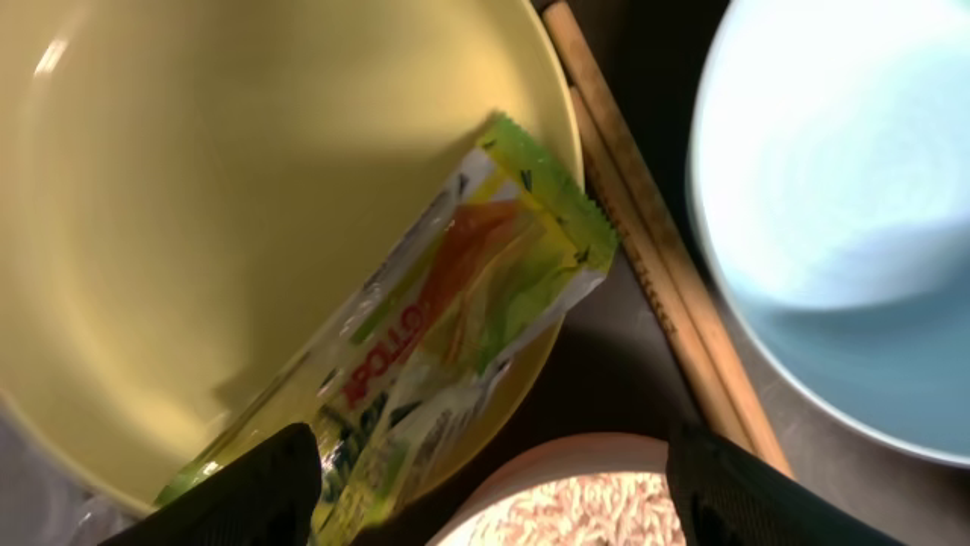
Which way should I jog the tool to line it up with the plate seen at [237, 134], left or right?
left
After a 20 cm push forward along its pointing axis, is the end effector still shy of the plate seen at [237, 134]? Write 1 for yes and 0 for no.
0
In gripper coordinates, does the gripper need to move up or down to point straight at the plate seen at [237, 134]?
up
